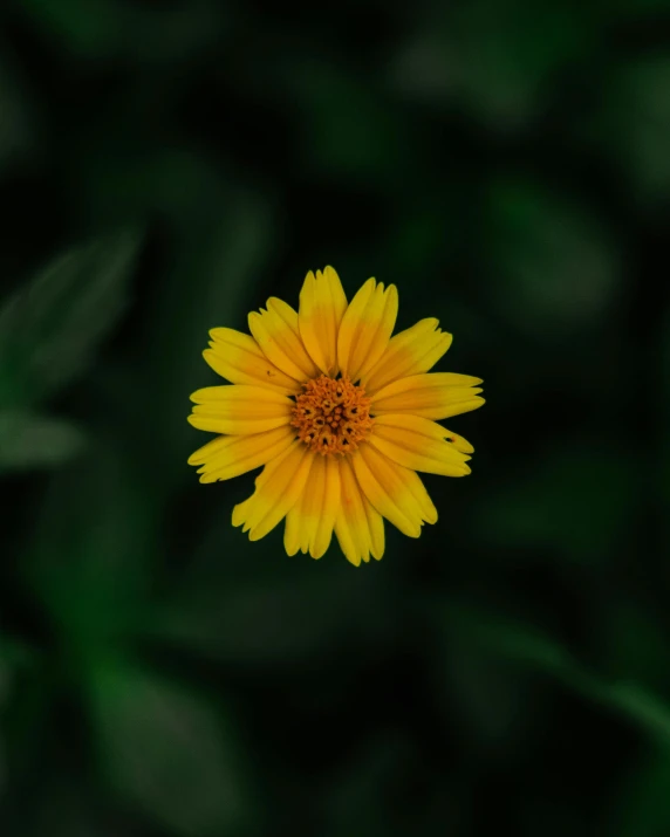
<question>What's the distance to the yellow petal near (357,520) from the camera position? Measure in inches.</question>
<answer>Roughly 4 inches</answer>
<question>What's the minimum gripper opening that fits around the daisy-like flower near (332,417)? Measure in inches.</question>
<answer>Roughly 1 inch</answer>
